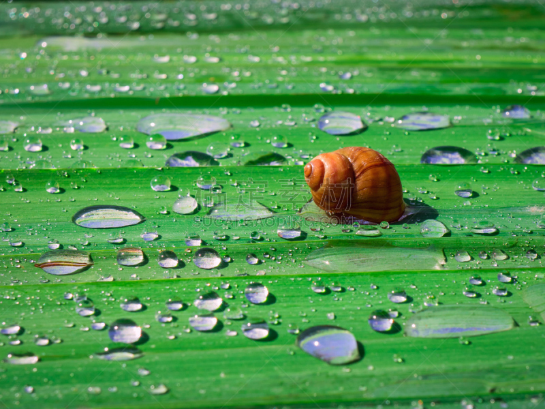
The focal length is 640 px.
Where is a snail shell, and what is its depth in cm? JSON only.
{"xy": [356, 184], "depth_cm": 11.8}
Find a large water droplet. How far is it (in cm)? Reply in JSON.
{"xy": [373, 258], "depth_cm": 11.1}
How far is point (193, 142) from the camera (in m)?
0.139
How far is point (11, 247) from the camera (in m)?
0.112
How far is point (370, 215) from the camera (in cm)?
11.8
